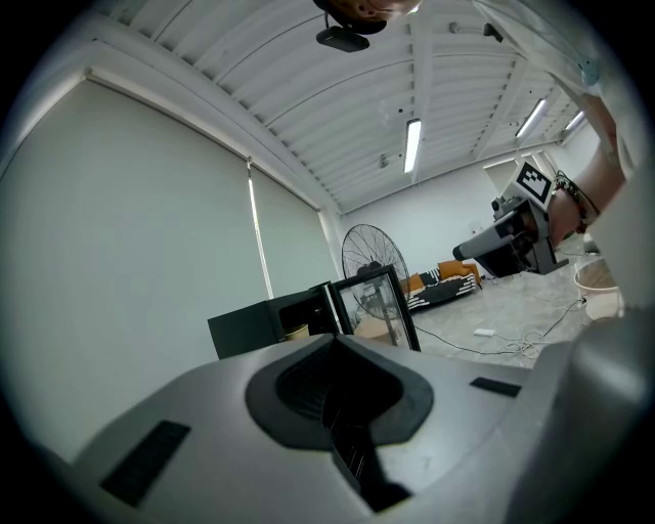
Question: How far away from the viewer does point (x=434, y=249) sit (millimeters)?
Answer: roughly 3194 mm

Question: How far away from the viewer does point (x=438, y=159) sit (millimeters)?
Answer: roughly 2789 mm

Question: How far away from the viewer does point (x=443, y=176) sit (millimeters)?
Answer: roughly 3218 mm

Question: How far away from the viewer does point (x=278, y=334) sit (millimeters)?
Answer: roughly 370 mm

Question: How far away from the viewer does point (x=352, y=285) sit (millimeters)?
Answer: roughly 734 mm

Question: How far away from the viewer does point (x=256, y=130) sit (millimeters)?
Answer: roughly 1345 mm

